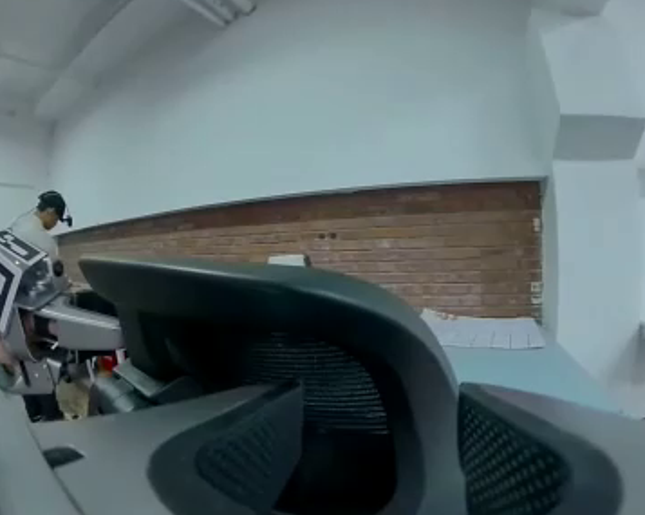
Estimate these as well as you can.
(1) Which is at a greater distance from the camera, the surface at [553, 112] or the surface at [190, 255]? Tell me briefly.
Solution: The surface at [190, 255], I'd say.
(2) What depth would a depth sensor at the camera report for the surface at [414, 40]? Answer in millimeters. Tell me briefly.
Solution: 1025 millimetres.
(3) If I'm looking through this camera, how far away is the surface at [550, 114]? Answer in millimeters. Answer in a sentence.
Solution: It's about 720 millimetres away.
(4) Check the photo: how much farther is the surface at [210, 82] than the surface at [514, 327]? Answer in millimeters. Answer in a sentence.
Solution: It's 651 millimetres farther away.
